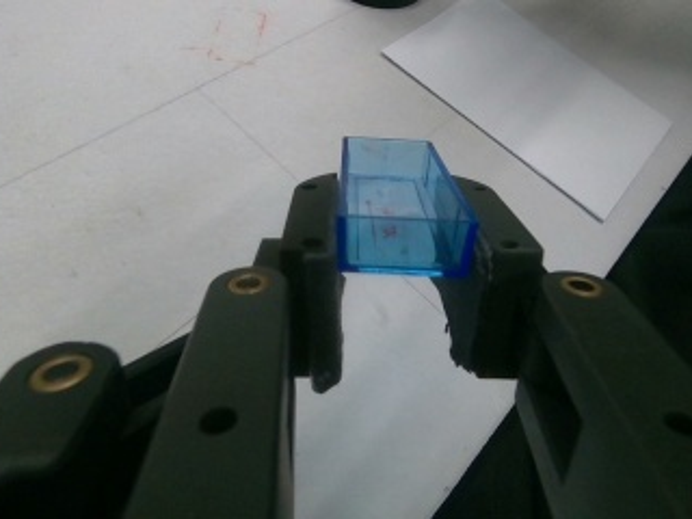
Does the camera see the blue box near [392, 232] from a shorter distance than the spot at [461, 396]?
Yep.
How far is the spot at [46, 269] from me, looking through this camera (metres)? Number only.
0.174
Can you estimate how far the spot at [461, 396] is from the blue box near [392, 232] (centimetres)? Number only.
11.0
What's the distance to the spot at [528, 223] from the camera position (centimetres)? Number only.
22.1
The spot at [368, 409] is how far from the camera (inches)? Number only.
6.6
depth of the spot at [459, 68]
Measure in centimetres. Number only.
26.6
